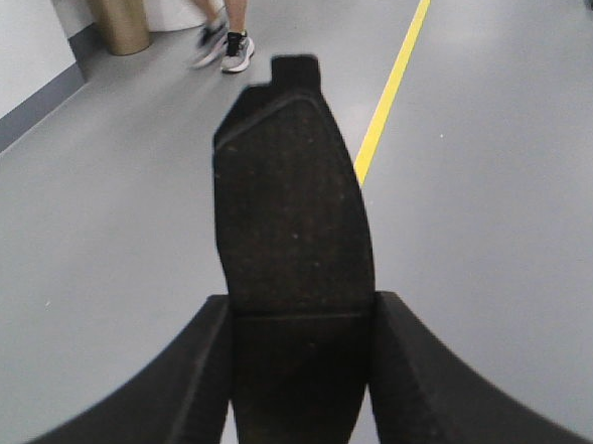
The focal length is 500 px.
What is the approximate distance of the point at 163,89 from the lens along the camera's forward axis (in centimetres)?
234.5

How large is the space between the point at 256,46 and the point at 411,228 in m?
1.522

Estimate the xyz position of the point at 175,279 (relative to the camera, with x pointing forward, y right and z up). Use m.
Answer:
(1.468, -0.354, -0.168)

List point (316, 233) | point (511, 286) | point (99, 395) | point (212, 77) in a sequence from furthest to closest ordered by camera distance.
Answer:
1. point (212, 77)
2. point (511, 286)
3. point (99, 395)
4. point (316, 233)

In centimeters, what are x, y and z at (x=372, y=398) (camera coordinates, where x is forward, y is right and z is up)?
(11.9, 1.8, -4.1)

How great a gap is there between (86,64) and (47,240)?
136.6 cm

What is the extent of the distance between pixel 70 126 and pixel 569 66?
7.128 feet

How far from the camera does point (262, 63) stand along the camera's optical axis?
2422 millimetres

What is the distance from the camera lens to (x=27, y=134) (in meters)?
2.192

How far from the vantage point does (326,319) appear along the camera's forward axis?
0.395ft

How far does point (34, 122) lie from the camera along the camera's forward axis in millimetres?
2227

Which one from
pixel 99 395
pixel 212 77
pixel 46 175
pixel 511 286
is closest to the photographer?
pixel 99 395

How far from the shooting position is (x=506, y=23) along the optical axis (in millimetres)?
2470

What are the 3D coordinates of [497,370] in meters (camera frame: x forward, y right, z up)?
(1.170, 0.468, -0.344)

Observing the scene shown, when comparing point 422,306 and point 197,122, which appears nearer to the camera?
point 422,306

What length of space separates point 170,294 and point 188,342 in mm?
1383

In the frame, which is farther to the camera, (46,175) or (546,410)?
(46,175)

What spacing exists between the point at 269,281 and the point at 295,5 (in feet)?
10.178

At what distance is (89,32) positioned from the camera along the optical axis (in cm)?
264.3

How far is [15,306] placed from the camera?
4.828 ft

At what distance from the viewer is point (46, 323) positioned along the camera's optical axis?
1.410m

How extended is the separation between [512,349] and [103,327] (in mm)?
1057
